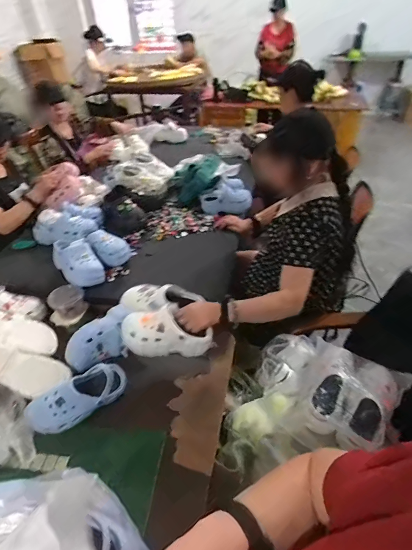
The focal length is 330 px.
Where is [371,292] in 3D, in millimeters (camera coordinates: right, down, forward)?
(702, 74, 1396)

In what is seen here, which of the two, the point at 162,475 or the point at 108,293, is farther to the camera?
the point at 108,293

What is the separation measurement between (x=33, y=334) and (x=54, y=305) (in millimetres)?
118

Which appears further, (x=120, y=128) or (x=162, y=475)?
(x=120, y=128)

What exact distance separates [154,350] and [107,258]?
0.532m

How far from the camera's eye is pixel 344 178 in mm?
1068

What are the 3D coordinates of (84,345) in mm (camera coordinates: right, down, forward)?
(-395, 229, 1078)

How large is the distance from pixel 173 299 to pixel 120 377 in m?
0.281

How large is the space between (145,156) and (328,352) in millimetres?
1386

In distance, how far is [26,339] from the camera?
1.065 m

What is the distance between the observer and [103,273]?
1.248 m

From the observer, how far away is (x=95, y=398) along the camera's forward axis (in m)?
0.914

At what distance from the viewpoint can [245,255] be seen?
1698 millimetres

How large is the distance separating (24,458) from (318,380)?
2.876 feet

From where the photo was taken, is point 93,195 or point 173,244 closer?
point 173,244

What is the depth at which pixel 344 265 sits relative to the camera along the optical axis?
1.230 meters

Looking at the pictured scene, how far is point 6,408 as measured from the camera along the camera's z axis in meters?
0.985

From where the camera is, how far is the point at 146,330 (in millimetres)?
924

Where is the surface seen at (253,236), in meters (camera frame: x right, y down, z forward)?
(0.250, -0.201, 1.732)

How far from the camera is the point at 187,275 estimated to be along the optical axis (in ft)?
5.084

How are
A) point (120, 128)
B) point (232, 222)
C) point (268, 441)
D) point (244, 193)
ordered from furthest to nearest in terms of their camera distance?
point (120, 128)
point (244, 193)
point (232, 222)
point (268, 441)

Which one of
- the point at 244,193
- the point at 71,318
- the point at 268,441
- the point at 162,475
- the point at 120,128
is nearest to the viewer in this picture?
the point at 162,475

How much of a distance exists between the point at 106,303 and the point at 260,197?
70.76 inches
